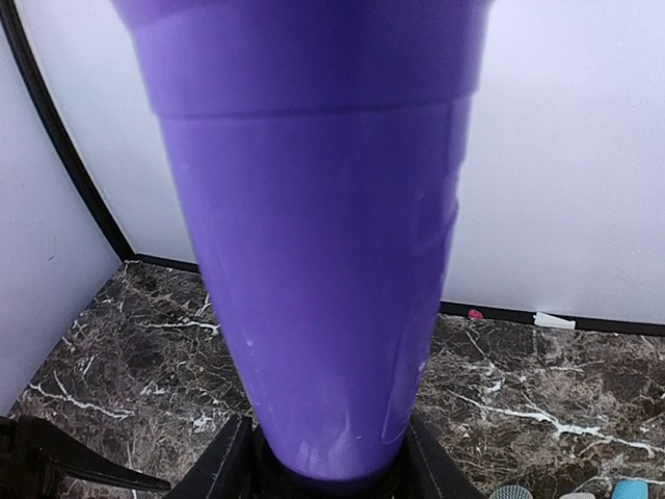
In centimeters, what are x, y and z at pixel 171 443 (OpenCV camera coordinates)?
(-19.3, 24.6, 38.2)

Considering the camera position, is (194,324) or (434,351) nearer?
(434,351)

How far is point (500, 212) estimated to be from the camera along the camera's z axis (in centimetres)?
37.5

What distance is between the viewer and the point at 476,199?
14.85 inches

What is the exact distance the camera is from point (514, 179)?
34.3 cm

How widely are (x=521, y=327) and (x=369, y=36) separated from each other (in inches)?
18.78

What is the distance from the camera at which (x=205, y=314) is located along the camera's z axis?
545mm

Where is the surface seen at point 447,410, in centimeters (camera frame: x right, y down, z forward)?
(14.2, 18.2, 36.2)

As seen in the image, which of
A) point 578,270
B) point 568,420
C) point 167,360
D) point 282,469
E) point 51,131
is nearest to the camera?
point 282,469

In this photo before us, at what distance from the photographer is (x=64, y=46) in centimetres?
41.5

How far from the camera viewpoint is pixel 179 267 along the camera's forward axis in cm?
66.8

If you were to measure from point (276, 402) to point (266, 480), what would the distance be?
0.114 ft

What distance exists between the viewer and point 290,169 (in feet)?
0.14

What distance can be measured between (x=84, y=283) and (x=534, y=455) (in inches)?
33.19

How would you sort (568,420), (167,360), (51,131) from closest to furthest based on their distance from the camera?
(568,420)
(167,360)
(51,131)

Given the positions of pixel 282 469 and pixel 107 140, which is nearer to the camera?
pixel 282 469

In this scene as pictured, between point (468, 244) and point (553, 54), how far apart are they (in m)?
0.25

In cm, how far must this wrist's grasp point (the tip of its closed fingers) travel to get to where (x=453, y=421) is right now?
32.6

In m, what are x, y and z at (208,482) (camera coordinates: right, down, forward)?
(-0.024, 0.048, 0.060)

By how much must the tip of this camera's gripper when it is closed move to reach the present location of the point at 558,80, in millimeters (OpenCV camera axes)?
(220, -211, 164)

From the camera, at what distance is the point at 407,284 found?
54 mm

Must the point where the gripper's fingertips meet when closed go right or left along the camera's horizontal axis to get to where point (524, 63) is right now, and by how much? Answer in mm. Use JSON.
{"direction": "right", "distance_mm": 186}

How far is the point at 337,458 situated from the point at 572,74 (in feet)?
1.17

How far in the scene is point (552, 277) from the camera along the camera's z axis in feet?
1.31

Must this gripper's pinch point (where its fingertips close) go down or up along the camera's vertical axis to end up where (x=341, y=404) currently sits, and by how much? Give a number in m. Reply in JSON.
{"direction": "up", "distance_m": 0.024}

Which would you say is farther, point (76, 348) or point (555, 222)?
point (76, 348)
